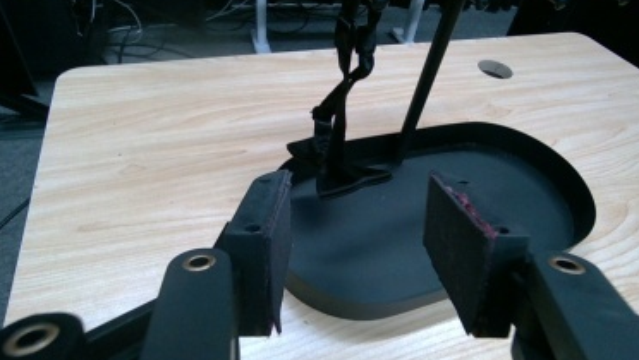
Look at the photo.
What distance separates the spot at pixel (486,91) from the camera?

48 cm

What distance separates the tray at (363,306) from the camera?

24 cm

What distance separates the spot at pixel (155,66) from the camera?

44 cm

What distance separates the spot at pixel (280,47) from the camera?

171 cm

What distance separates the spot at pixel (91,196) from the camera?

31 cm

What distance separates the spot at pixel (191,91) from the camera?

41 cm

